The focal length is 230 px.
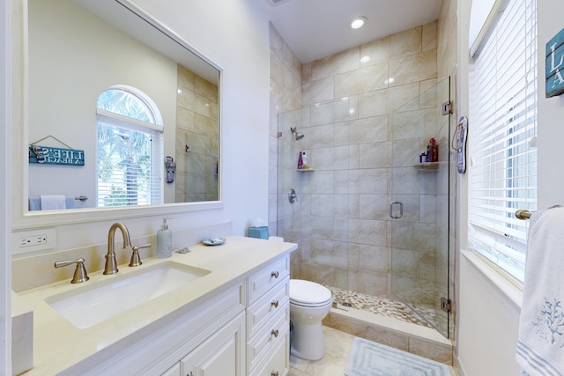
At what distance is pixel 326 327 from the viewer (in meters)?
2.03

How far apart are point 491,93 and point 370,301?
6.61 feet

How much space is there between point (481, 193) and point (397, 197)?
99 cm

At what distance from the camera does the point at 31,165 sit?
32.2 inches

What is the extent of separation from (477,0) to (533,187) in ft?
3.62

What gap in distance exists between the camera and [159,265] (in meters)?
1.08

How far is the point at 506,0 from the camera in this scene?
3.46 feet

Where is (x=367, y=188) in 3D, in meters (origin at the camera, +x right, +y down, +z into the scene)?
(0.94, 0.01, 2.48)

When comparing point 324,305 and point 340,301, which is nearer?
point 324,305

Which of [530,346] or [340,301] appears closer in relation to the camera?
[530,346]

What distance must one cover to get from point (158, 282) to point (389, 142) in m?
2.35

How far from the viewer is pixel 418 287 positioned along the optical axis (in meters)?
2.18

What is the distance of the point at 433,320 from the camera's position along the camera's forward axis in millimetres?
1866

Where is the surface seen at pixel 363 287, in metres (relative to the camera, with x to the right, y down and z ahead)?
(0.89, 1.09, 2.49)

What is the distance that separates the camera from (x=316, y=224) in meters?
2.69

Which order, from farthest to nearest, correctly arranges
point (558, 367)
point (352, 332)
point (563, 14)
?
point (352, 332)
point (563, 14)
point (558, 367)

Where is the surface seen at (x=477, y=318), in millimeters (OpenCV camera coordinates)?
(1048, 701, 1223)

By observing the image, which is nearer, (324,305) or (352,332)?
(324,305)

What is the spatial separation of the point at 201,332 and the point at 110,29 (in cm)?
137

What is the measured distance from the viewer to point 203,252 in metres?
1.27

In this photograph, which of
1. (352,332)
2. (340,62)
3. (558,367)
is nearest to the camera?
(558,367)

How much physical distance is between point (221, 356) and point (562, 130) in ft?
4.32

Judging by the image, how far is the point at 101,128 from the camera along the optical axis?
1.03 metres
